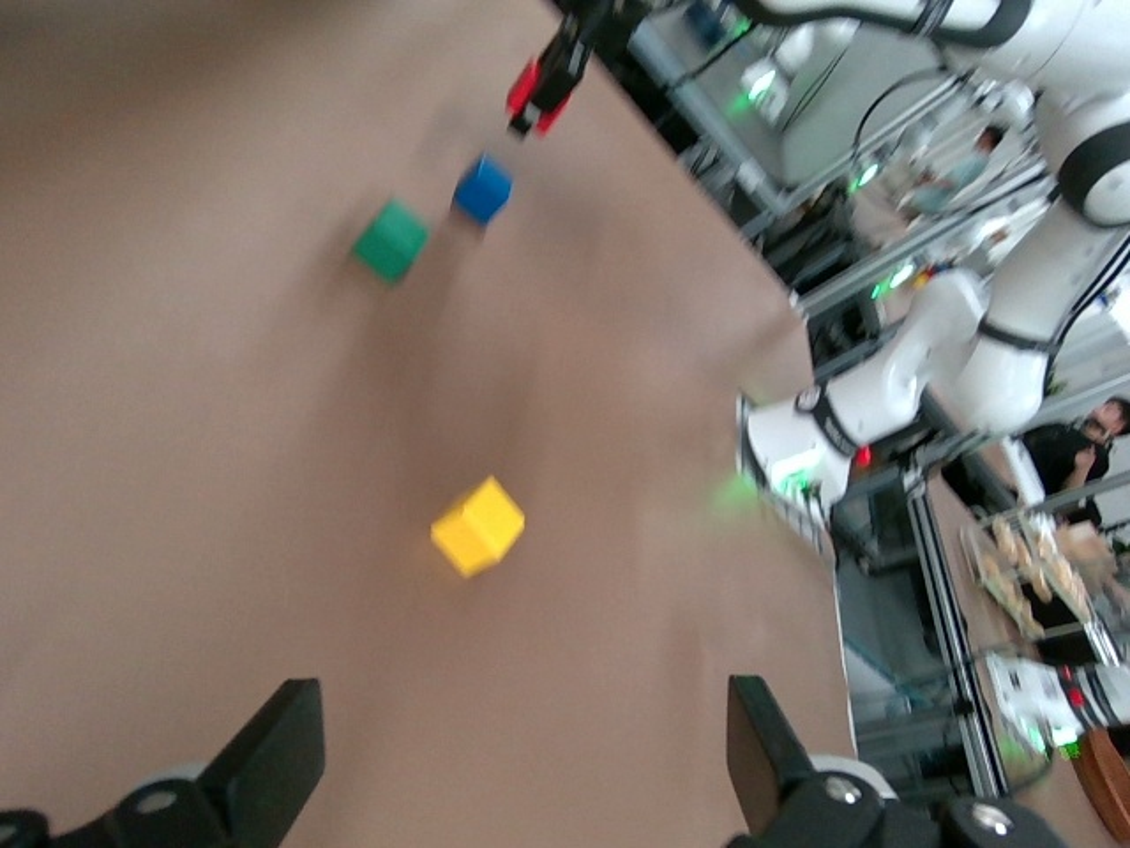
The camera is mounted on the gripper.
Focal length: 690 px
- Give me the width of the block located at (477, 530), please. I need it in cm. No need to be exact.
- about 7 cm
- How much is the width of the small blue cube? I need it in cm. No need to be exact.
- about 7 cm
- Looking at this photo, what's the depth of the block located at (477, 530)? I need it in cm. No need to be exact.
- about 56 cm
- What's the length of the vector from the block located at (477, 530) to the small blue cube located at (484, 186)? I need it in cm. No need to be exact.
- about 44 cm
